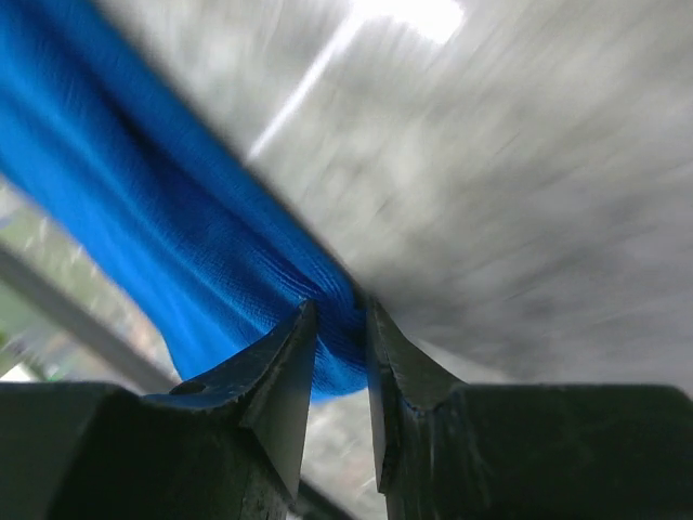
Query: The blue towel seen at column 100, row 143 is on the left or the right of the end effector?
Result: The answer is left.
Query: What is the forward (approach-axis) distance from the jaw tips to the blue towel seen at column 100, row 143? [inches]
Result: About 1.7 in along the axis.
